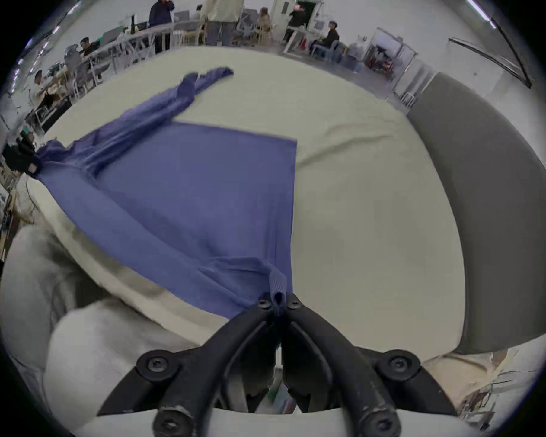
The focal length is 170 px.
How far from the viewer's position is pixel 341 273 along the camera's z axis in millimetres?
250

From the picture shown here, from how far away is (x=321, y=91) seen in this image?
583 mm

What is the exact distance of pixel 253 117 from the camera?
38.6cm

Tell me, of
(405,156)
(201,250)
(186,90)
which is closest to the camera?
(201,250)

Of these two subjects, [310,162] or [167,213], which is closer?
[167,213]

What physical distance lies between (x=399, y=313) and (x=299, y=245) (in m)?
0.244

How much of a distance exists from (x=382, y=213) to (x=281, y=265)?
257 millimetres

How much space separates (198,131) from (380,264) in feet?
1.520

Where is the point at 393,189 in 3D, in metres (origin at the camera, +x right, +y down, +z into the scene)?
(0.318, -0.078, 0.378)

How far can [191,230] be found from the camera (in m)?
0.236

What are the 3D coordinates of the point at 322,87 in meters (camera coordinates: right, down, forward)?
(0.223, -0.601, 0.618)

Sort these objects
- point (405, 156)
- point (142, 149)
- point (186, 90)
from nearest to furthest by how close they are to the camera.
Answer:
1. point (142, 149)
2. point (186, 90)
3. point (405, 156)

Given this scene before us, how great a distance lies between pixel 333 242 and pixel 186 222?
9.32 inches

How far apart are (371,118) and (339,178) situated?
0.491 meters

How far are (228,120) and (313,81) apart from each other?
58.6 cm

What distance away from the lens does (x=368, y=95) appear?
2.592 feet

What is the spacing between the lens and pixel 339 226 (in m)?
0.289

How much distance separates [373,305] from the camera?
0.234 meters

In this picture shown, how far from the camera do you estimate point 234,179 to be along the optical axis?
11.40 inches

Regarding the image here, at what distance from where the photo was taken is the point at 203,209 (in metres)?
0.254

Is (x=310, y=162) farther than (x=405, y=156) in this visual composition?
No

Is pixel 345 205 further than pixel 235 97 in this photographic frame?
No

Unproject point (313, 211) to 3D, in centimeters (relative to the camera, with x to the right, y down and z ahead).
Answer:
(7.0, -1.3, 29.2)
